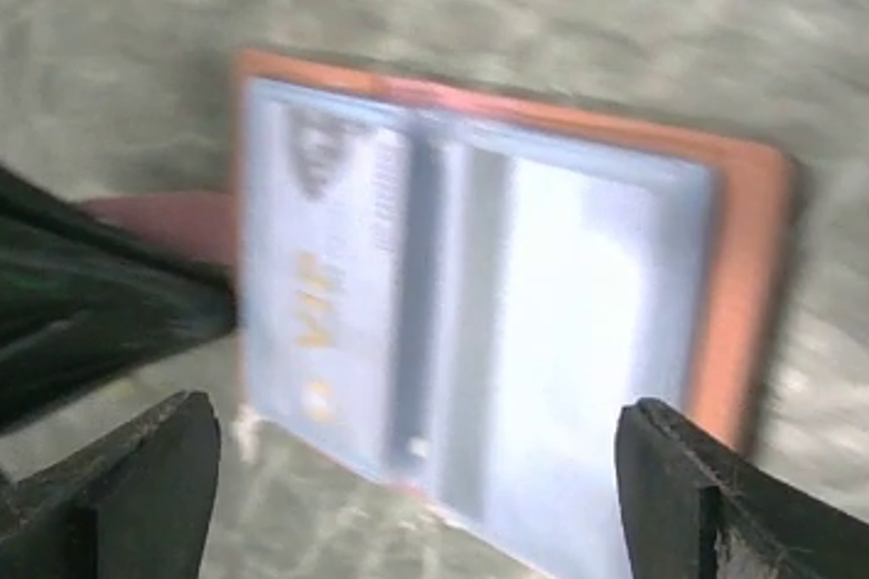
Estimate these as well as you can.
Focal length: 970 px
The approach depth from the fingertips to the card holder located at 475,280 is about 54 mm.
